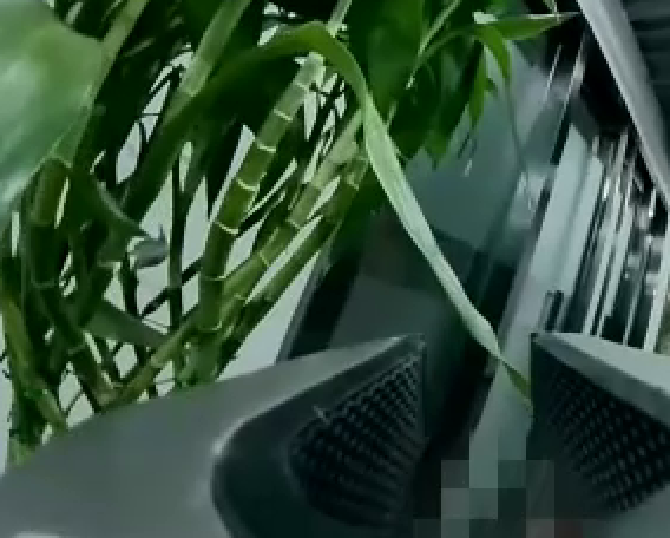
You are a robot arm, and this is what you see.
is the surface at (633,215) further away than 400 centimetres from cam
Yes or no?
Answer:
No.
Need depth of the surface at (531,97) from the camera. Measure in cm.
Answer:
It's 114.2 centimetres away.
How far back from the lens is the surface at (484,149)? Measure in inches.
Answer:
41.8 inches or so.
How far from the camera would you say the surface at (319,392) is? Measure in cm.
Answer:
Close to 8.3 centimetres.
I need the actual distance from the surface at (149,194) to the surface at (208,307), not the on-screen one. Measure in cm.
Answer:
7.7 centimetres or so.
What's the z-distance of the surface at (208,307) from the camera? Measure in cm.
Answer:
I'd say 24.4 centimetres.
